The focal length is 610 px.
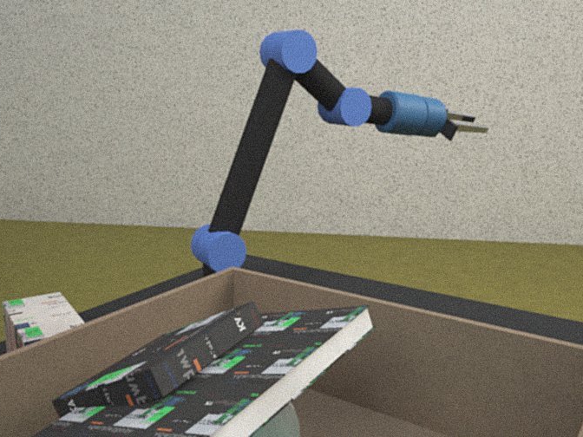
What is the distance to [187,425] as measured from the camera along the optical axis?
34.6 cm

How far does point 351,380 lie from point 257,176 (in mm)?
279

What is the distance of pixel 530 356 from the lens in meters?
0.521

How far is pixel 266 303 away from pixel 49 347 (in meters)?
0.244

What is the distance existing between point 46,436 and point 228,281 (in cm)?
31.5

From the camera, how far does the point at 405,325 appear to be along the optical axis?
1.915 feet

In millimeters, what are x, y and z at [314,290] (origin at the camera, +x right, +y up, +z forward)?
(24, -76, 637)

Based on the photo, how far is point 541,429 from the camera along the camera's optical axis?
527mm

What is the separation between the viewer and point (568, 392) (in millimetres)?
509

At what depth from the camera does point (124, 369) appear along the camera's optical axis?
0.434 meters

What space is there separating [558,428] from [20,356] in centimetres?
44.8

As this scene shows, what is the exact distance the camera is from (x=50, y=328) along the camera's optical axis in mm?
628

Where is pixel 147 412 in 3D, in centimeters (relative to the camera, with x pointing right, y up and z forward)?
(-9.1, -12.2, 38.5)

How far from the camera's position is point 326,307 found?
63.2 cm

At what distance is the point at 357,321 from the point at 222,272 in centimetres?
26.7

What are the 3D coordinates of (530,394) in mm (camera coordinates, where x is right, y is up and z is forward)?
(206, -153, 527)

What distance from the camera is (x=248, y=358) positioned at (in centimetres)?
42.6
